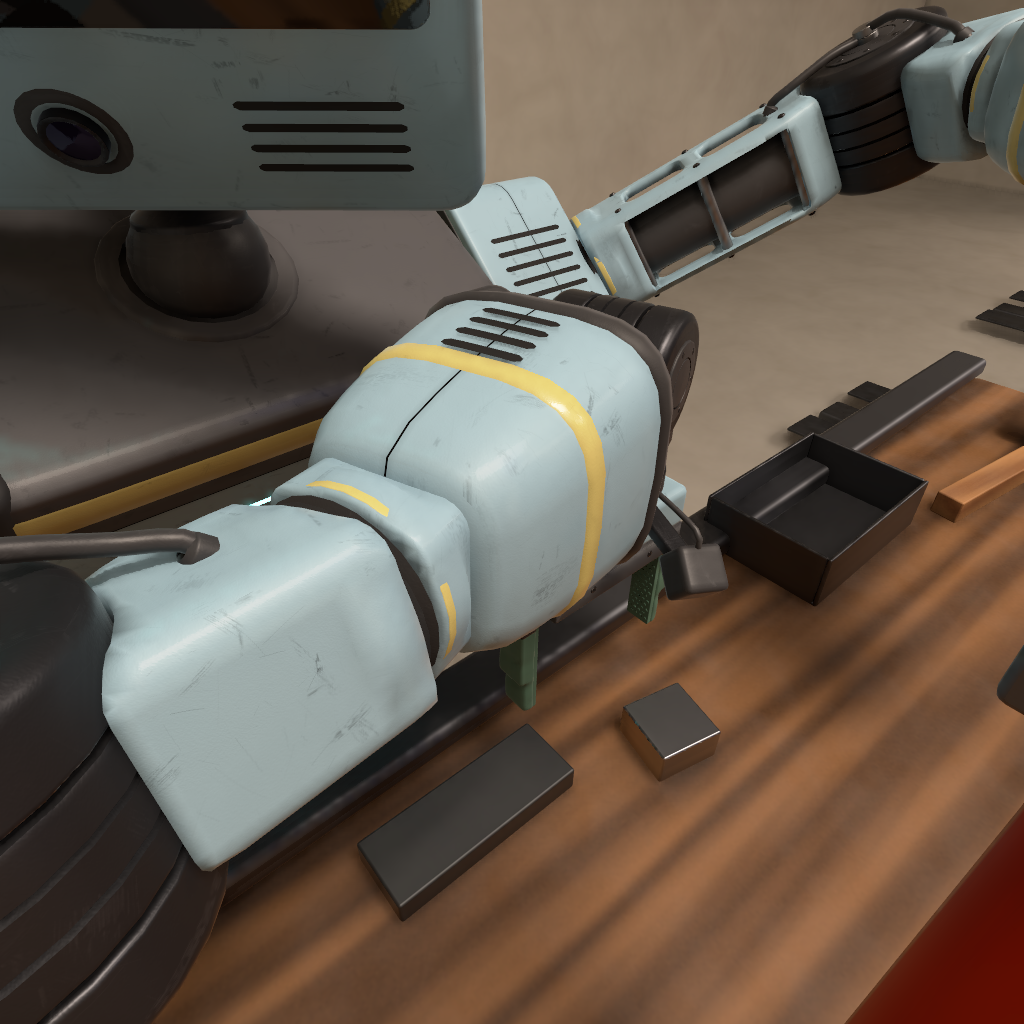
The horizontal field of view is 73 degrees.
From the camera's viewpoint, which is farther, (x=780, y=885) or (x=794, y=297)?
(x=794, y=297)

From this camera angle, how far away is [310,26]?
225 mm

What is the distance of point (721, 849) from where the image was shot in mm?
446

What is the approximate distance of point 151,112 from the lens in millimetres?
256

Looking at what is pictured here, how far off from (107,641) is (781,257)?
16.182ft

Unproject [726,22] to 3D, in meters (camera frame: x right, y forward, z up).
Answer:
(1.375, 4.443, 3.137)

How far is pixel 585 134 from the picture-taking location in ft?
13.483

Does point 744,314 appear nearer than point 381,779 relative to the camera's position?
No

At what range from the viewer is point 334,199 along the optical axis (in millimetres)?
298

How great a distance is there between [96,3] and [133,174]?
0.243 feet

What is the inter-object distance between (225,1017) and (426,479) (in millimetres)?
351

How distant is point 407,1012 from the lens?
1.226ft

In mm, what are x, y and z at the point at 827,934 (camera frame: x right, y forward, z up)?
(185, 406, -247)

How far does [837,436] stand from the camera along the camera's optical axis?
2.671ft

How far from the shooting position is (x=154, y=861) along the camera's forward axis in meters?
0.150

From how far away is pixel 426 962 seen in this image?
39.3 cm

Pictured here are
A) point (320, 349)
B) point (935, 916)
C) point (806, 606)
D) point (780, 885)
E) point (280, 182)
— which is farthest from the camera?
point (806, 606)

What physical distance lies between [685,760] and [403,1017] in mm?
232

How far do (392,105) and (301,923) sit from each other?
429 mm

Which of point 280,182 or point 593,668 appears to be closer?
point 280,182

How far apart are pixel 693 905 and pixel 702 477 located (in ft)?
6.882

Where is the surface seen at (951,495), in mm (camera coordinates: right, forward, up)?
(455, 717, 17)

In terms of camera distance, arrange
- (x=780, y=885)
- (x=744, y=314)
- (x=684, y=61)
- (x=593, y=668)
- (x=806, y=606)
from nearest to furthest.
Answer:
(x=780, y=885) → (x=593, y=668) → (x=806, y=606) → (x=744, y=314) → (x=684, y=61)
